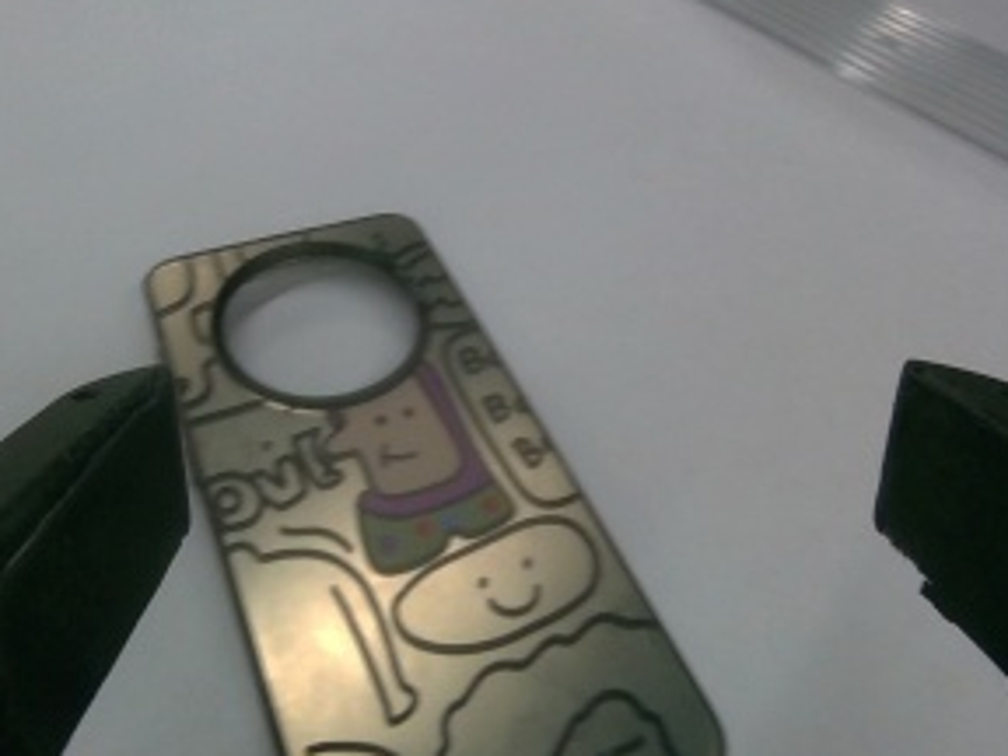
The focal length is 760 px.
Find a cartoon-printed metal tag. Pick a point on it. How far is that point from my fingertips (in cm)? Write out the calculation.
Where the fingertips would meet: pixel (520, 397), depth ≈ 11.4 cm
Cartoon-printed metal tag: pixel (463, 645), depth ≈ 15.0 cm
Forward = object depth - fingertip depth = 15.0 - 11.4 = 3.6 cm
Right of the fingertips ≈ -0.8 cm
Down from the fingertips ≈ 5.2 cm
Distance = sqrt(forward^2 + right^2 + down^2) = sqrt(3.6^2 + (-0.8)^2 + 5.2^2) = 6.4 cm
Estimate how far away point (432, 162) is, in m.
0.265
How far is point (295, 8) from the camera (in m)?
0.316
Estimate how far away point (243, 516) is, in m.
0.161
